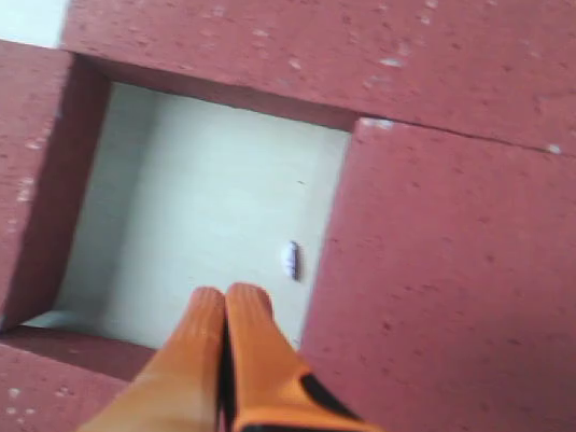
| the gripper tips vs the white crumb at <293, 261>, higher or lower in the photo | Lower |
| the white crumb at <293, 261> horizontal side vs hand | Right |
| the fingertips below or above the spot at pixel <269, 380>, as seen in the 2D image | Above |
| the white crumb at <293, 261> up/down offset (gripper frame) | 5 cm down |
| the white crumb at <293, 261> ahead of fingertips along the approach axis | 11 cm |
